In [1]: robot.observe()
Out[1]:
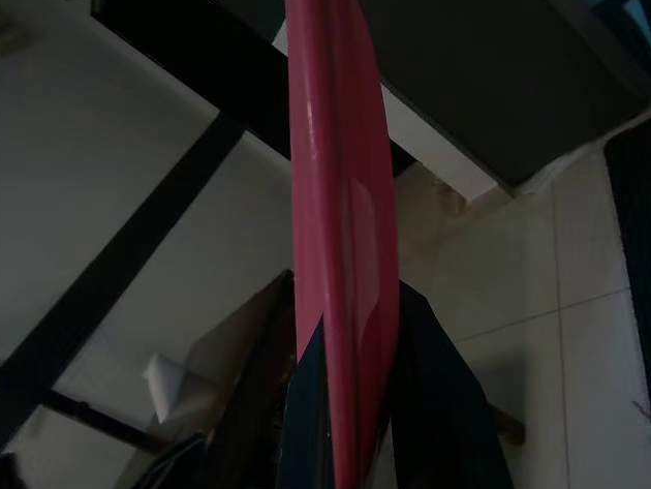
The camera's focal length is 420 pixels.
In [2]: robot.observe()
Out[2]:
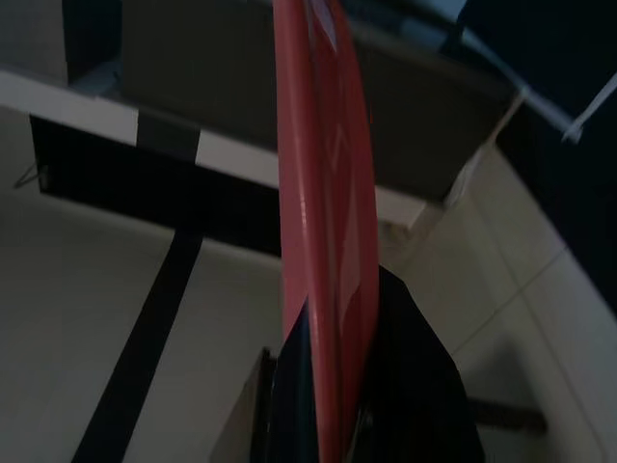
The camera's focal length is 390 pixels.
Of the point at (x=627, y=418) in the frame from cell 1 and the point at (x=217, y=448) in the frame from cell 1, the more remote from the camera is the point at (x=627, y=418) in the frame from cell 1.
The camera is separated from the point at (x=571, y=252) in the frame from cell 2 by 35.3 in.
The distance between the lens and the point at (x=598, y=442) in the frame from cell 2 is 29.8 in.
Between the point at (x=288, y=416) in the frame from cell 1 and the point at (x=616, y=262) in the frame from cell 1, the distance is 44.0 in.
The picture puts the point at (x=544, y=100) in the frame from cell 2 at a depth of 44.0 in.
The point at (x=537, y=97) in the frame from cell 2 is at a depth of 45.2 in.
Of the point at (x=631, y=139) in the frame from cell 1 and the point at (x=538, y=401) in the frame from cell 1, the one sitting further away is the point at (x=631, y=139) in the frame from cell 1.
